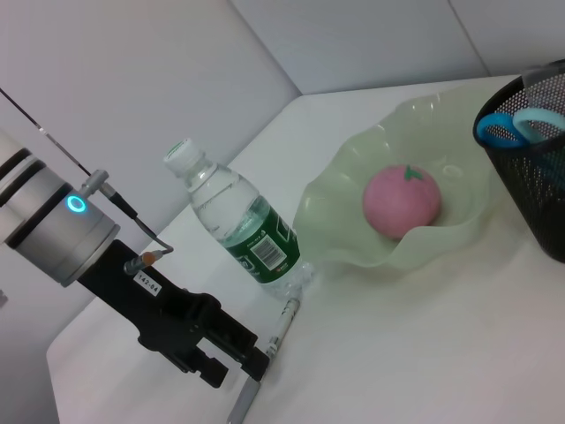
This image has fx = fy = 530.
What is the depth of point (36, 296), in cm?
81.7
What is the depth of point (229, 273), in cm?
63.4
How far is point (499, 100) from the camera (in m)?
0.347
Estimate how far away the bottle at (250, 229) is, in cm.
49.4
